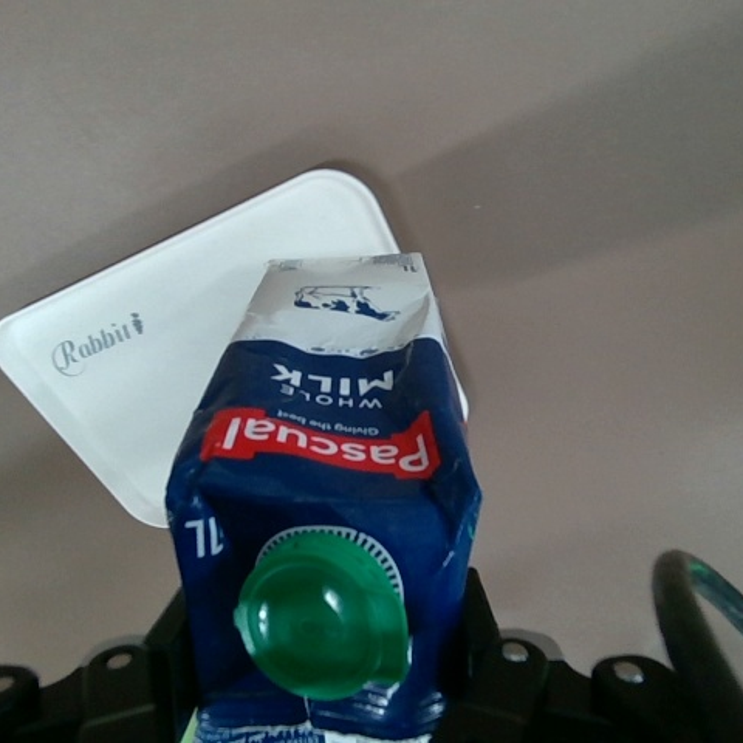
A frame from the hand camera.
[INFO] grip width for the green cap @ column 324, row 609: 1.2 in
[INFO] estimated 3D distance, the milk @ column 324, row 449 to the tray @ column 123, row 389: 14.2 in
